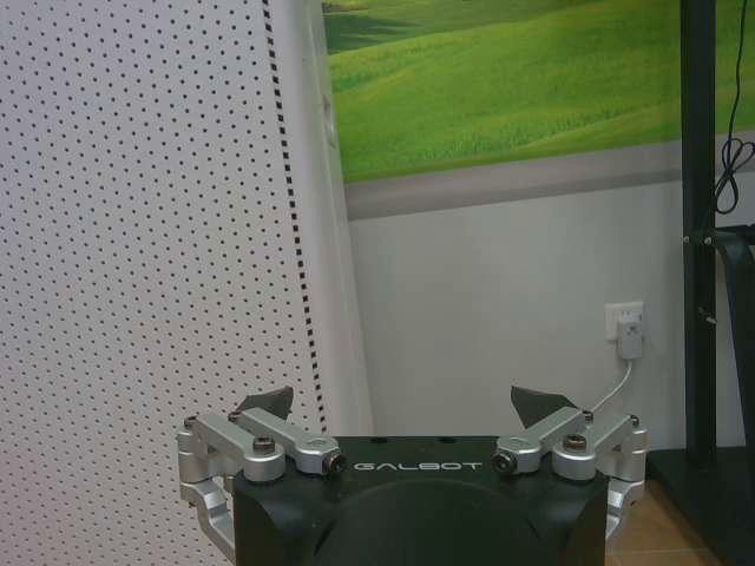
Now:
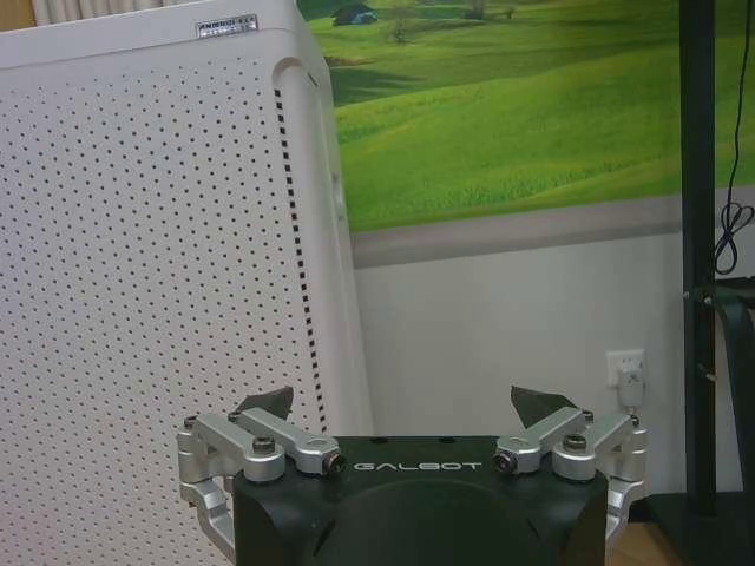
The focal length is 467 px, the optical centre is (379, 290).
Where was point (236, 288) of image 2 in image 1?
[221, 195]
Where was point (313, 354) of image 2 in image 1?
[301, 265]
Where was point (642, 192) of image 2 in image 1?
[641, 139]
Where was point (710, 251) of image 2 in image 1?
[710, 191]
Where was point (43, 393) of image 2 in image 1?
[23, 311]
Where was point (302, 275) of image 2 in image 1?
[290, 183]
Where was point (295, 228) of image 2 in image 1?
[282, 132]
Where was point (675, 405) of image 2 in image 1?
[675, 358]
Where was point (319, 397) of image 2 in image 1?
[307, 312]
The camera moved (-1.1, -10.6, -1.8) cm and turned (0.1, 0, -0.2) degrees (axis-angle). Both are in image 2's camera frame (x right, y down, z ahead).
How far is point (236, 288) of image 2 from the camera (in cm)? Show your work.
Same point in image 1: (221, 195)
Lens distortion: small
Corrected for the turn = (221, 195) rotated by (-0.1, 0, 0.2) degrees = (221, 195)
Parallax in y = 195 - 288 = -93 px
Pixels from centre = 195 - 290 = -95 px
Depth = (focal length * move down - pixels from centre * move ahead) / parallax = (467 * (-10.6) - (-95) * (-1.8)) / (-93) = (-4950.2 - 171) / (-93) = -5121.2 / (-93) = 55.1 cm
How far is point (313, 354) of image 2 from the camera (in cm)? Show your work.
Same point in image 1: (301, 265)
Lens distortion: small
Corrected for the turn = (301, 265) rotated by (-0.1, 0, 0.2) degrees = (301, 266)
Parallax in y = 266 - 354 = -88 px
Pixels from centre = 266 - 290 = -24 px
Depth = (focal length * move down - pixels from centre * move ahead) / parallax = (467 * (-10.6) - (-24) * (-1.8)) / (-88) = (-4950.2 - 43.2) / (-88) = -4993.4 / (-88) = 56.7 cm
